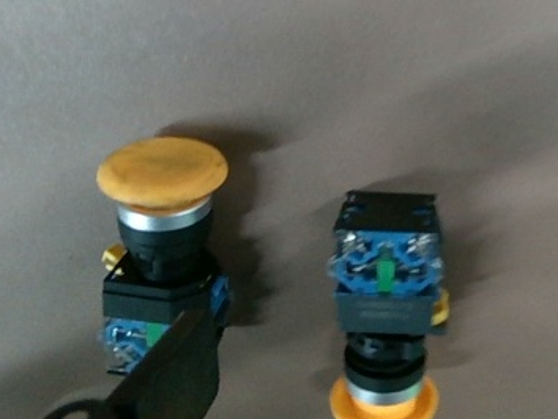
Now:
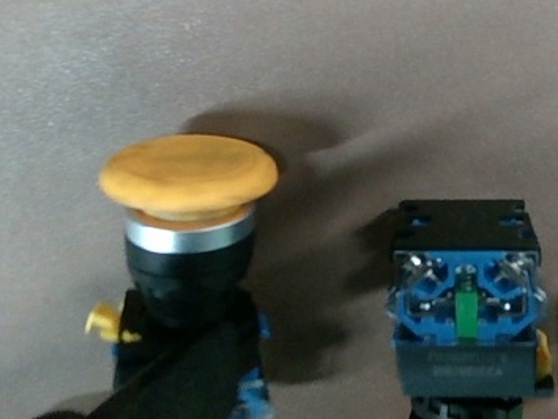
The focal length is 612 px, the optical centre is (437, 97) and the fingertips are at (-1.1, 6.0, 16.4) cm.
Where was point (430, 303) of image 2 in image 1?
[360, 267]
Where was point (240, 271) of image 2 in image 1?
[203, 238]
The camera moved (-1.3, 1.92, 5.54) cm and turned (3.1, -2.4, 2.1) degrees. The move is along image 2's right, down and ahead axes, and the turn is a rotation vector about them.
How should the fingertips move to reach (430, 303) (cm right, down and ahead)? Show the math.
Same point in image 1: (360, 267)
Lens distortion: small
With the camera's turn undone = (360, 267) rotated by (-3.1, 2.4, -2.1) degrees = (392, 305)
Shift in x = 392 - 430 = -38 px
Pixels from centre = 392 - 437 = -45 px
Depth = (focal length * move right - pixels from centre * move ahead) / shift = (612 * (-1.3) - (-45) * 5.54) / (-38) = (-795.6 - (-249.3)) / (-38) = -546.3 / (-38) = 14.4 cm
Right of the camera = (x - centre x) * depth / focal length = (430 - 437) * 14.4 / 612 = -0.2 cm
Down from the camera = (y - centre y) * depth / focal length = (303 - 97) * 14.4 / 612 = 4.8 cm
From the fingertips = (right, down, depth) - fingertips = (-0.2, 4.8, 14.4) - (-1.1, 6.0, 16.4) = (0.9, -1.2, -2.0) cm
Between the fingers? maybe
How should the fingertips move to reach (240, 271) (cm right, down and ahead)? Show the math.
Same point in image 1: (203, 238)
Lens distortion: small
With the camera's turn undone = (203, 238) rotated by (-3.1, 2.4, -2.1) degrees = (235, 279)
Shift in y = 279 - 271 = 8 px, too small to triangulate
Estimated depth ≈ 14.5 cm
Right of the camera = (x - centre x) * depth / focal length = (240 - 437) * 14.5 / 612 = -4.7 cm
Down from the camera = (y - centre y) * depth / focal length = (271 - 97) * 14.5 / 612 = 4.1 cm
From the fingertips = (right, down, depth) - fingertips = (-4.7, 4.1, 14.5) - (-1.1, 6.0, 16.4) = (-3.6, -1.9, -1.9) cm
Between the fingers? no
